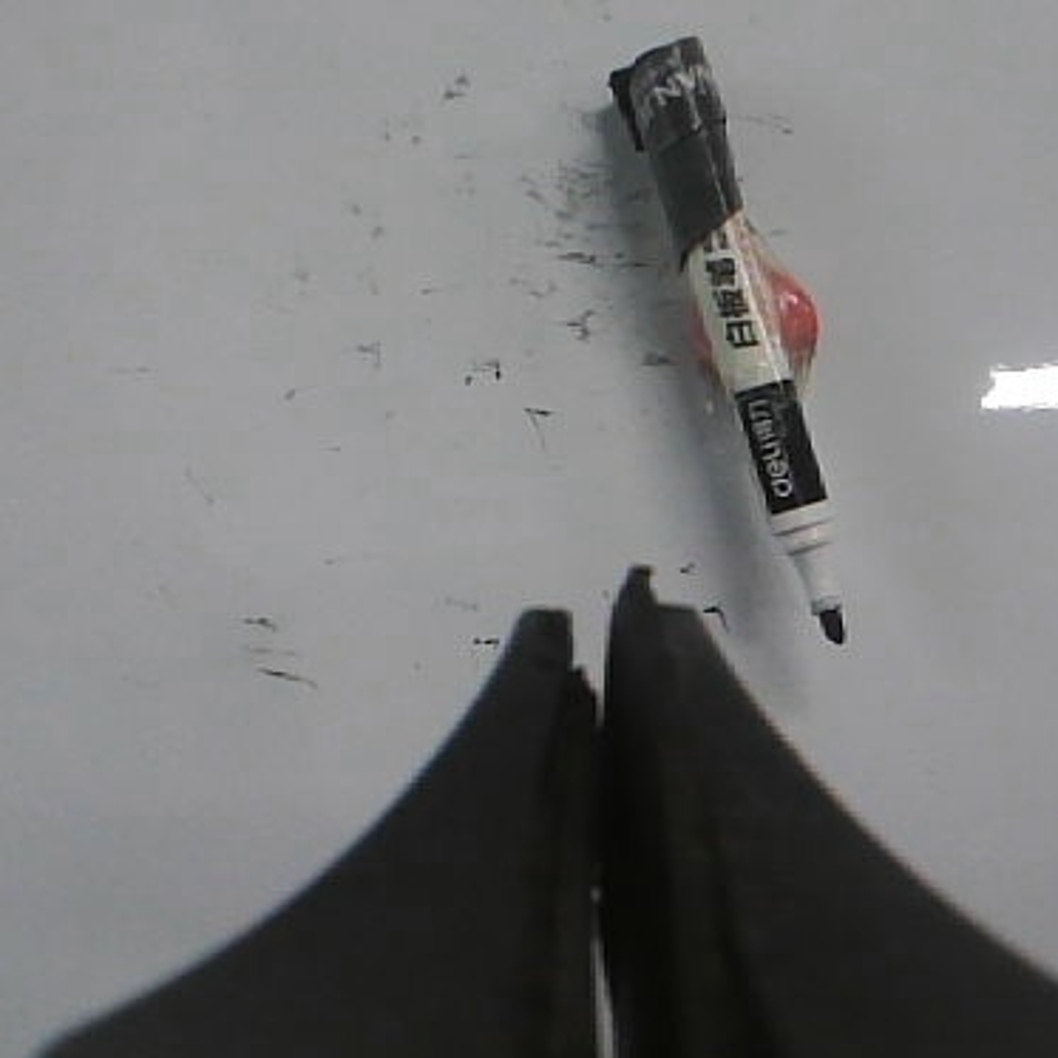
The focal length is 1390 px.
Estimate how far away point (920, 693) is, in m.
0.327
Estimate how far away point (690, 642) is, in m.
0.114
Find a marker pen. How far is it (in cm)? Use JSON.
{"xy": [755, 310], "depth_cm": 30.7}
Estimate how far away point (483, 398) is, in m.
0.332
